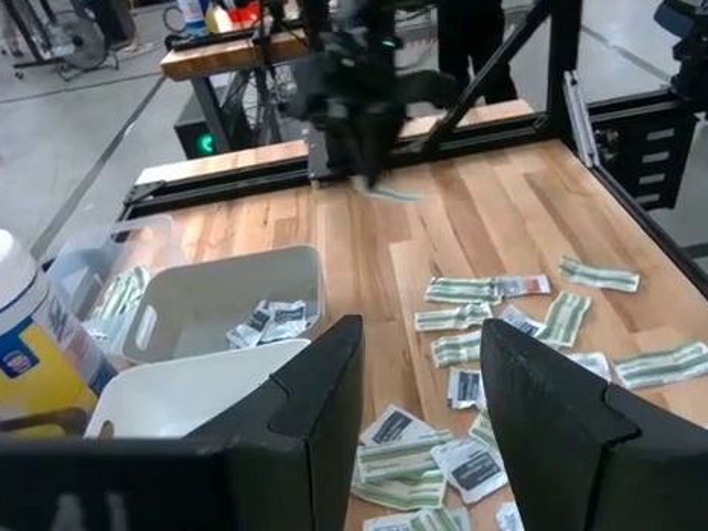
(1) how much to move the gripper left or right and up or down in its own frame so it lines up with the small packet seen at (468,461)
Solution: right by 0.058 m, down by 0.241 m
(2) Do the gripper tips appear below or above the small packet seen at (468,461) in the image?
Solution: above
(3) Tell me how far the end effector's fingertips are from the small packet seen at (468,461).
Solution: 0.339 m
